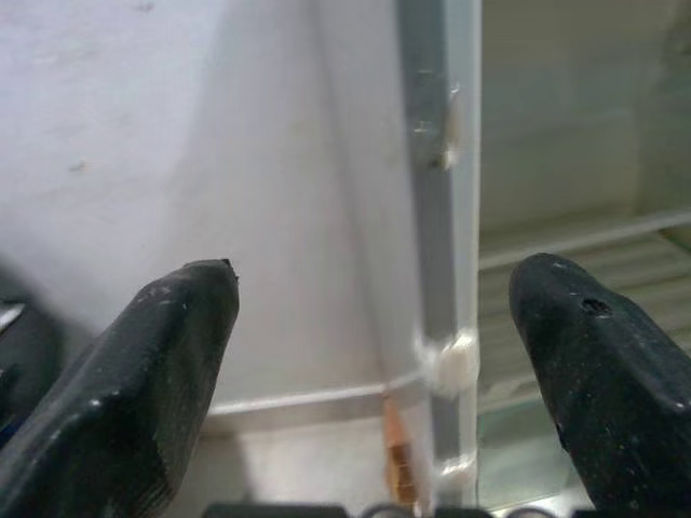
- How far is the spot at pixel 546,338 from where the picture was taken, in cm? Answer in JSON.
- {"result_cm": 8.5}
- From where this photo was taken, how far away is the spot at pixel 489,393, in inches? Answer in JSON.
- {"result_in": 16.4}
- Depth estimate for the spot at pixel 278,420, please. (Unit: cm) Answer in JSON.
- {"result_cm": 86.4}
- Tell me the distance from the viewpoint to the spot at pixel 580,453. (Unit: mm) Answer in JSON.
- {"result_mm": 75}
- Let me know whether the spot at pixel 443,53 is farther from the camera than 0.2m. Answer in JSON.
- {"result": false}
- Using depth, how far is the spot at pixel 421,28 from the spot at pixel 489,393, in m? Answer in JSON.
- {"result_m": 0.359}
